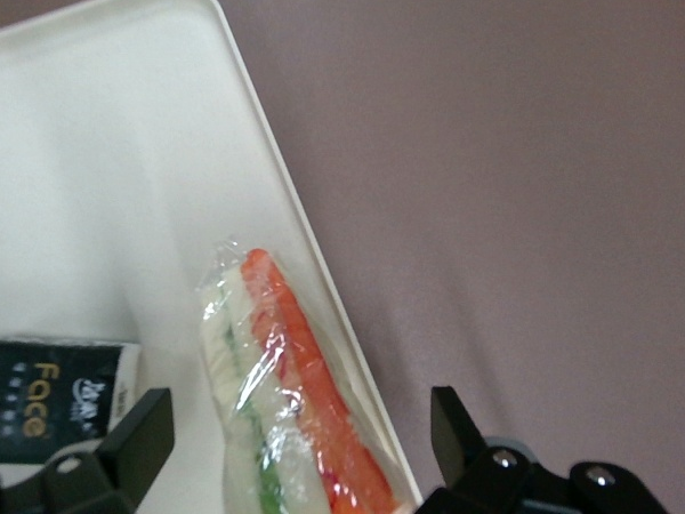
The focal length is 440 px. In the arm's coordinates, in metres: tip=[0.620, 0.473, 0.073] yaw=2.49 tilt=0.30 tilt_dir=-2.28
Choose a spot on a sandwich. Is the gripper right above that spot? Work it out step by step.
Sandwich: pixel (289, 406)
Going straight down, the gripper lands at: (312, 373)
Offset right in the image ≈ -0.010 m
Offset up in the image ≈ -0.014 m
Image right, in the arm's axes = (cos(yaw), sin(yaw)) = (cos(2.49), sin(2.49)) = (-0.795, 0.606)
Image up, in the arm's axes = (-sin(yaw), cos(yaw)) = (-0.606, -0.795)
Move = offset right * image right + offset up * image up = -0.010 * (-0.795, 0.606) + (-0.014) * (-0.606, -0.795) = (0.016, 0.005) m
New position = tip + move = (0.620, 0.473) + (0.016, 0.005) = (0.636, 0.478) m
Length of the move = sqrt(0.016^2 + 0.005^2) = 0.017 m
Lined up (within 0.02 m)? 0.017 < 0.02, so yes
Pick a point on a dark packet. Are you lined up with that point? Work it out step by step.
Dark packet: pixel (43, 400)
Going straight down, the gripper lands at: (312, 373)
Offset right in the image ≈ -0.123 m
Offset up in the image ≈ -0.010 m
Image right, in the arm's axes = (cos(yaw), sin(yaw)) = (cos(2.49), sin(2.49)) = (-0.795, 0.606)
Image up, in the arm's axes = (-sin(yaw), cos(yaw)) = (-0.606, -0.795)
Move = offset right * image right + offset up * image up = -0.123 * (-0.795, 0.606) + (-0.010) * (-0.606, -0.795) = (0.104, -0.067) m
New position = tip + move = (0.620, 0.473) + (0.104, -0.067) = (0.724, 0.406) m
Length of the move = sqrt(0.104^2 + (-0.067)^2) = 0.124 m
Lined up (within 0.02 m)? 0.124 >= 0.02, so no
